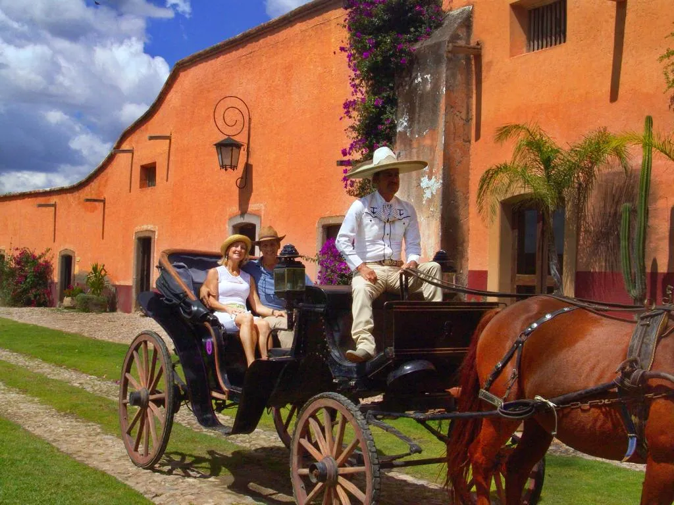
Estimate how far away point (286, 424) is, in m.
6.477
